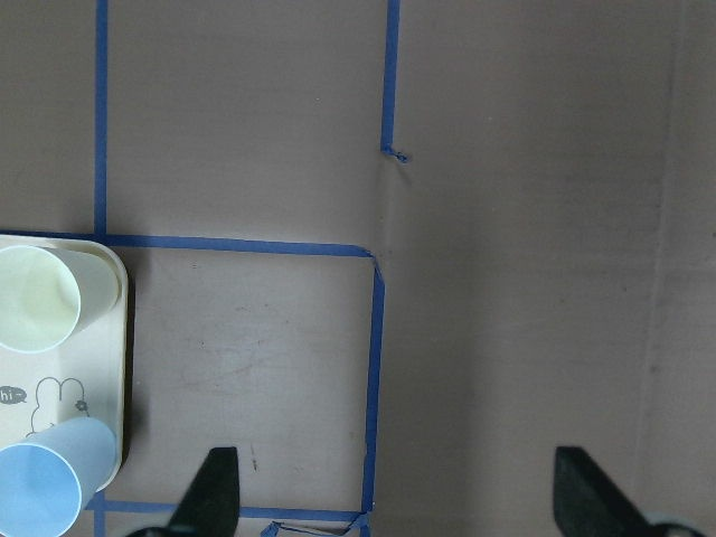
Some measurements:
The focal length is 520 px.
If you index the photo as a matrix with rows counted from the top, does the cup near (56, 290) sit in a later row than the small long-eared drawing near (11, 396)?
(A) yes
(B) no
(B) no
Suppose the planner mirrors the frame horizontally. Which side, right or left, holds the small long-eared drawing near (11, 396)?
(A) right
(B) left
(A) right
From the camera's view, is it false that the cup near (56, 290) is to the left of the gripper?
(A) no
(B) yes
(A) no
